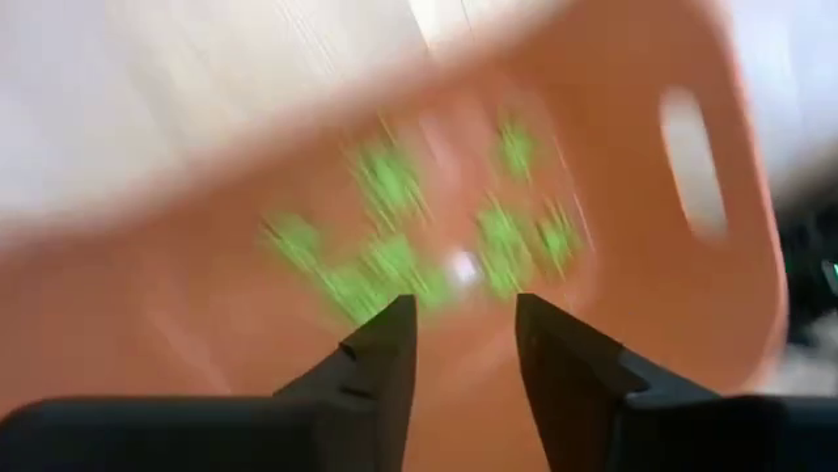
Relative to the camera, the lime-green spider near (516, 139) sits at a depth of 20 cm.
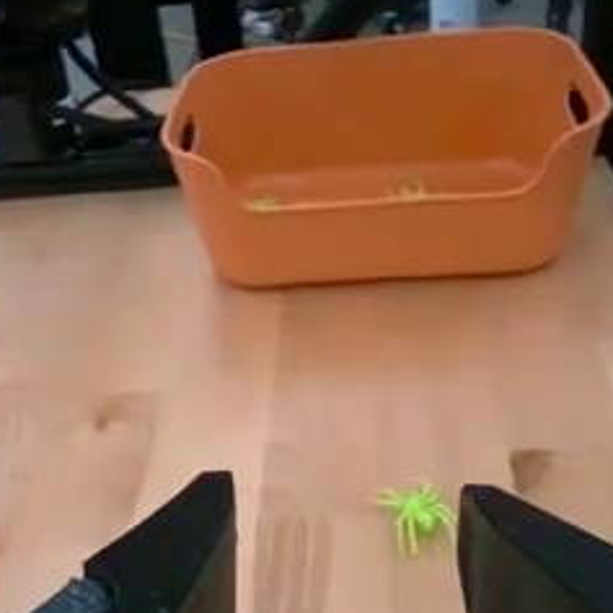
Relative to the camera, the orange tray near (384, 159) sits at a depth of 50 cm.
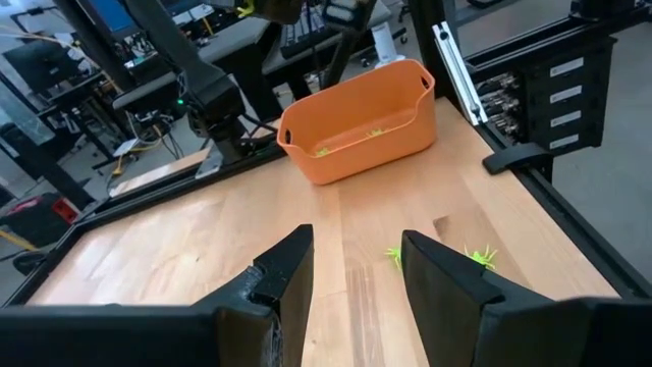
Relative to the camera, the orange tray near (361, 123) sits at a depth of 52 cm.
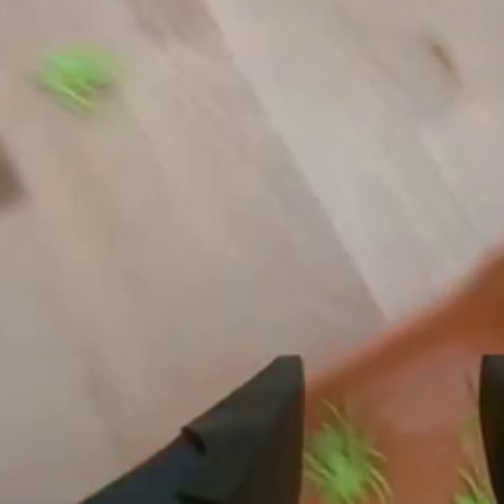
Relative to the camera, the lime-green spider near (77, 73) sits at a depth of 26 cm.
